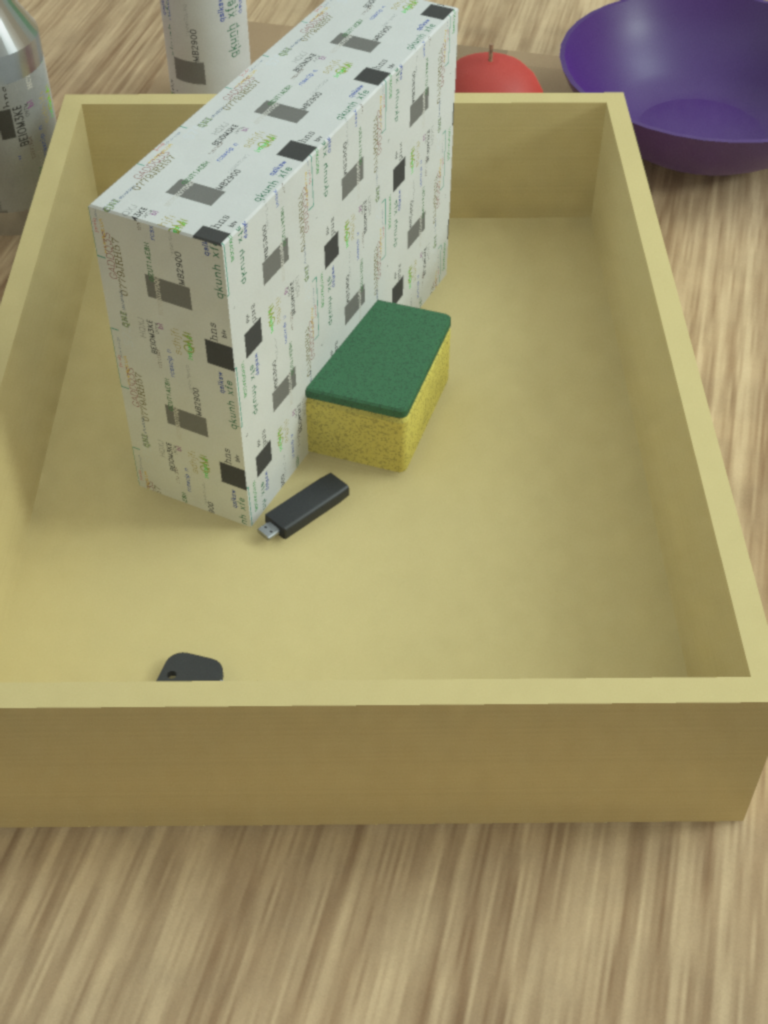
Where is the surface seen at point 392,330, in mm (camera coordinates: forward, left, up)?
(624, -4, 85)

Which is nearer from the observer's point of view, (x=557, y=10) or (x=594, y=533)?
(x=594, y=533)

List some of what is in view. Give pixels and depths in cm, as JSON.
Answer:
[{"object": "plug", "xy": [304, 507], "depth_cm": 58.9}]

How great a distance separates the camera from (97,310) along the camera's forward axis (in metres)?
0.699

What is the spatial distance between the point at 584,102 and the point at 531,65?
0.652 ft

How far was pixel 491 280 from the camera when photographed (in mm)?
718

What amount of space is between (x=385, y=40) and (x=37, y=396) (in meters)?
0.224

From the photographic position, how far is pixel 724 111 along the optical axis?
2.758ft

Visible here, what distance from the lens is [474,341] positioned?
0.682 m

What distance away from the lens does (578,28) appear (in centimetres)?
82.2

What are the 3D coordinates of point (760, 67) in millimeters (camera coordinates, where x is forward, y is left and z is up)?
(849, -241, 284)

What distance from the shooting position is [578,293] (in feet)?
2.332

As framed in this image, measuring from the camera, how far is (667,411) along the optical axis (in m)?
0.568

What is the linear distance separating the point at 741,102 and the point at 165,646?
1.773 ft

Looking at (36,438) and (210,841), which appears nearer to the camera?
(210,841)

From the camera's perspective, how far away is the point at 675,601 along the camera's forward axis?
1.823 feet

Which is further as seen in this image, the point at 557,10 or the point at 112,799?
the point at 557,10

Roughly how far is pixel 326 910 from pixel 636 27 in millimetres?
620
